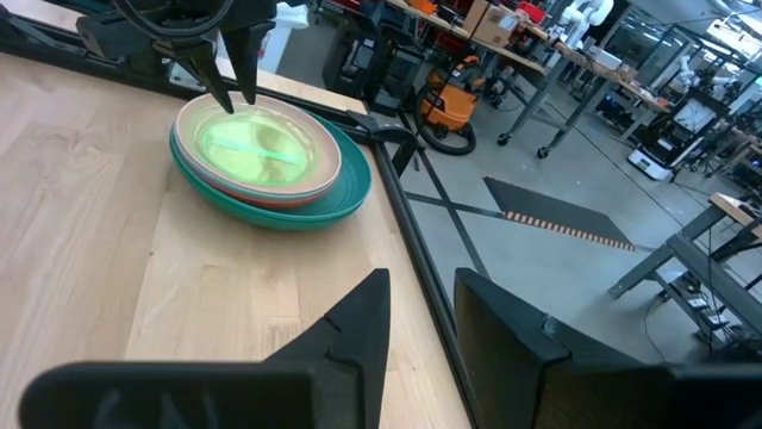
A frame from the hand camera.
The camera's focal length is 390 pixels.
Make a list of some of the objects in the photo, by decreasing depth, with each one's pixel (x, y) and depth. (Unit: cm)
- gray metal workbench: [601, 86]; 356.6 cm
- orange vacuum cleaner: [449, 97]; 303.4 cm
- cardboard box: [499, 23]; 289.4 cm
- black floor mat: [518, 204]; 289.1 cm
- gray metal workbench: [701, 266]; 210.7 cm
- green plate: [351, 187]; 52.1 cm

